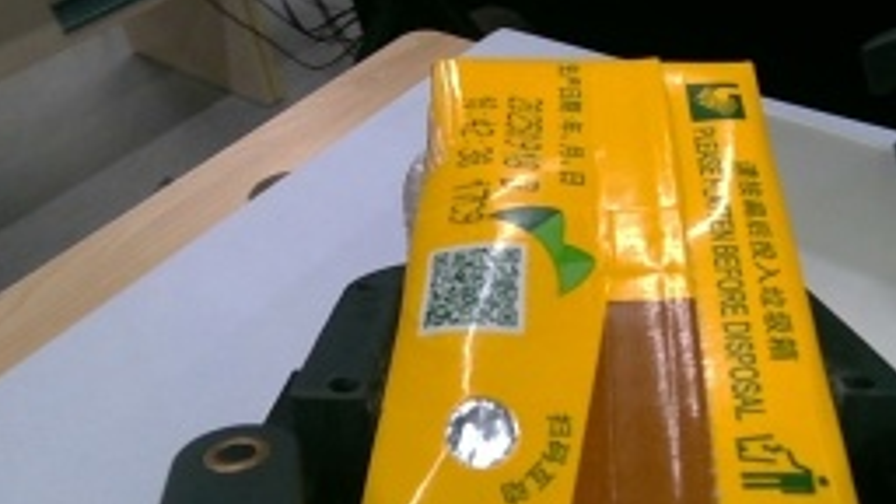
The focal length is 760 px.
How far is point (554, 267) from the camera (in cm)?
8.0
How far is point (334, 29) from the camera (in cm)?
184.0
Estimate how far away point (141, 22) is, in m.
1.908
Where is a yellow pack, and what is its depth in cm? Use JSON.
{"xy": [610, 498], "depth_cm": 6.6}
